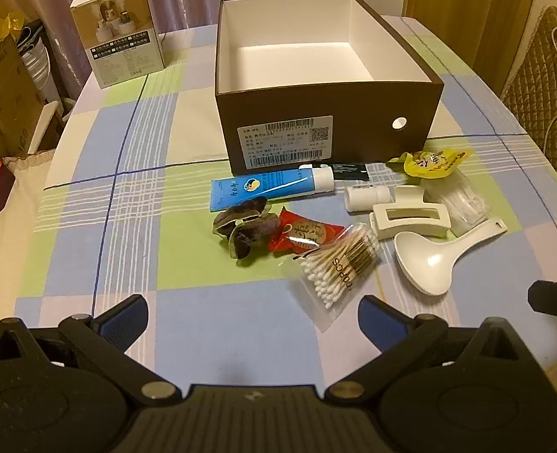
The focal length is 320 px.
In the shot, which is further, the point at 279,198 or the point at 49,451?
the point at 279,198

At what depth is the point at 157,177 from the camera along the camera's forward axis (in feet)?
1.253

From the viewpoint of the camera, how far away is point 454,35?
0.719 metres

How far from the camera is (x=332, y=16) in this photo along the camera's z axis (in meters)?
0.509

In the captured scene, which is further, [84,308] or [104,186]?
[104,186]

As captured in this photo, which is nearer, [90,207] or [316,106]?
[316,106]

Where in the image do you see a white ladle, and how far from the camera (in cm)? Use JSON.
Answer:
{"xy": [438, 254], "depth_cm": 29.3}

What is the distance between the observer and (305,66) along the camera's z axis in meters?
0.508

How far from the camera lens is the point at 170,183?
37.4 cm

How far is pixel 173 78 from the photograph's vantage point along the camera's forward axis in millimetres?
507

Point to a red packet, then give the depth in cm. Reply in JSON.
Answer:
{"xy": [305, 236], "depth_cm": 30.0}

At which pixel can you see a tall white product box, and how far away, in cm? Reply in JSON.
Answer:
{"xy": [121, 36], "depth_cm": 43.5}

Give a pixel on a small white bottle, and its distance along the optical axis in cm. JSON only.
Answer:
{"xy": [367, 197], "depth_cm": 32.8}

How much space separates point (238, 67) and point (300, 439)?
56.6cm

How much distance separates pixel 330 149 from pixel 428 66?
0.522 feet

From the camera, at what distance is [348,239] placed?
277mm

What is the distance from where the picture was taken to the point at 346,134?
1.111 feet

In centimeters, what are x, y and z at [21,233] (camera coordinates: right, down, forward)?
(-67.6, 2.4, 65.2)

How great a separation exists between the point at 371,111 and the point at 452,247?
0.537ft

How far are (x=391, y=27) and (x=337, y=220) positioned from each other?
29.4 centimetres

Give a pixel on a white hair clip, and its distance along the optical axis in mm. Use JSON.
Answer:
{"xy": [410, 217], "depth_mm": 317}

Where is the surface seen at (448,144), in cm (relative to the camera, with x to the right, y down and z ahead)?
(24.5, -11.5, 40.5)

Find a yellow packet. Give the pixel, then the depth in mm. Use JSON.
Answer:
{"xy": [434, 163], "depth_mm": 322}
